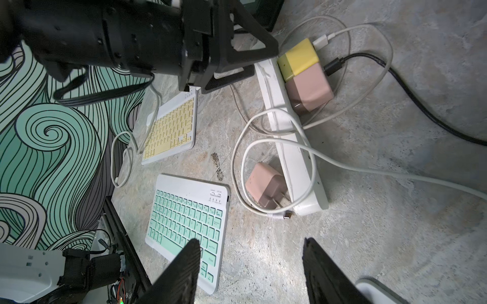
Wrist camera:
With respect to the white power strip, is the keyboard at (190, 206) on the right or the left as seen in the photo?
Left
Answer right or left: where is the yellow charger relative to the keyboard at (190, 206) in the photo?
Right
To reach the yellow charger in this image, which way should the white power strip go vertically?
Up
